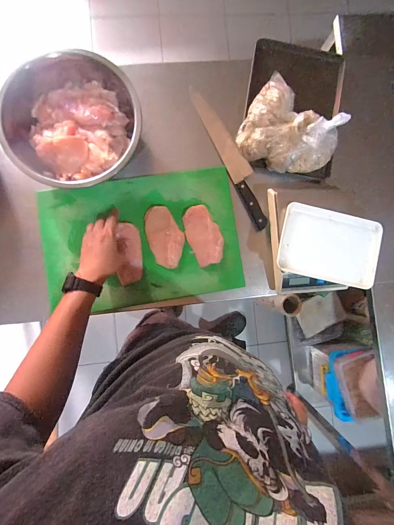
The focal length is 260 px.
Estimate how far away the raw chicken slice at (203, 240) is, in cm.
61.3
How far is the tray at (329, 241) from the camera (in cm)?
57.7
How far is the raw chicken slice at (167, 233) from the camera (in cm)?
61.1
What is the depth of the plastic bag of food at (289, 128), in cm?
58.5
